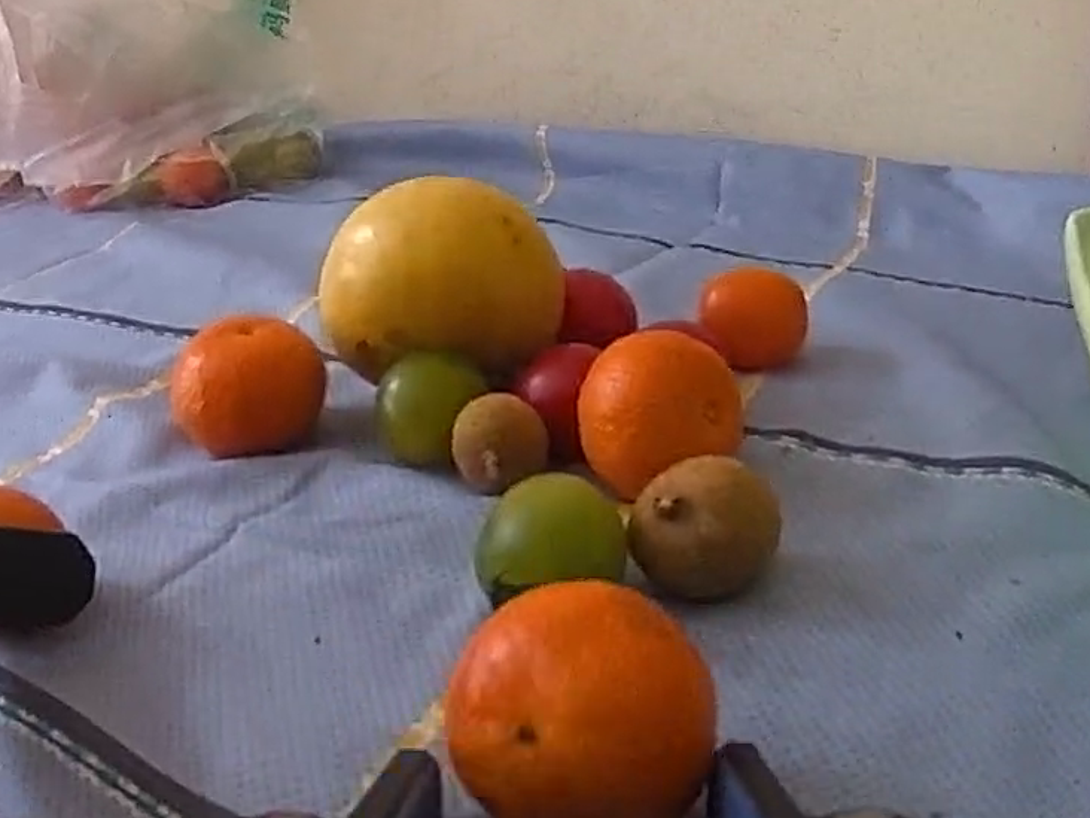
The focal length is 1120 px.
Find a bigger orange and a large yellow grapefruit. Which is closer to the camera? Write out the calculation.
Bigger orange: pixel (578, 704), depth ≈ 13.3 cm
Large yellow grapefruit: pixel (438, 267), depth ≈ 26.7 cm
Comparison: 13.3 < 26.7
Answer: bigger orange
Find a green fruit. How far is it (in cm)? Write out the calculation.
Location: (554, 529)
Opposite edges: (477, 548), (621, 518)
Apparent span = √((621 − 477)² + (548 − 518)²) = 147 px
Real span ≈ 2.7 cm
Distance from the camera = focal length × real span / apparent span = 1120 × 2.7 / 147 = 20.6 cm
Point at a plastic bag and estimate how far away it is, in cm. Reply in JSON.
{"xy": [90, 37], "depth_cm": 48.1}
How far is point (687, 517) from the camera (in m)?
0.207
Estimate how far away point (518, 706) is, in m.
0.135
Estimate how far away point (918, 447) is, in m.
0.270
